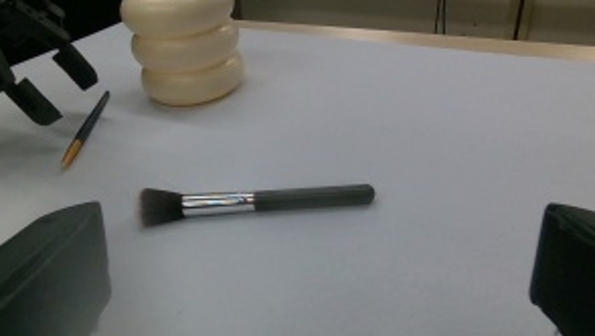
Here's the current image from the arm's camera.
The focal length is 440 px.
Measured from the camera, the closer of the spot at (555, 51) and the holder @ (185, 41) is the holder @ (185, 41).
When the spot at (268, 334) and the brush @ (256, 197) are compared by distance to the camera, the closer is the spot at (268, 334).
In the real scene, the brush @ (256, 197) and the holder @ (185, 41) are separated by 18 cm, point to point.
The distance between the camera and the spot at (274, 160) comes out to 32 cm.
The spot at (389, 156) is at a depth of 31 cm.
Seen from the camera, the spot at (545, 11) lies at a depth of 138 cm.
In this image, the depth of the spot at (464, 43) is roughly 53 cm.
From the viewpoint of this photo, the spot at (557, 88) is 38 cm away.
